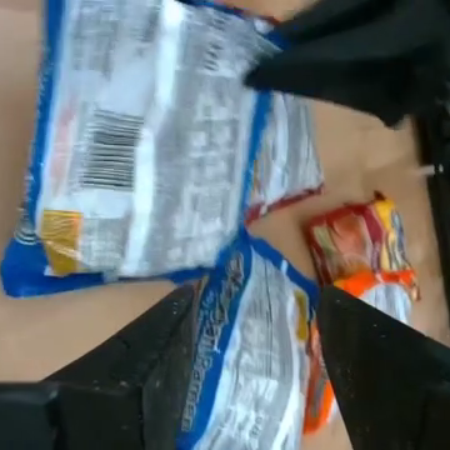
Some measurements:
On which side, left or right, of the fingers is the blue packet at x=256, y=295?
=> right
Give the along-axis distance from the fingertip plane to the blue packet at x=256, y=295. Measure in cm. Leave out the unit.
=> 12.8
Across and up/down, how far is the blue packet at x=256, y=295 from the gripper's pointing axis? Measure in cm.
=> right 1.4, then down 7.0
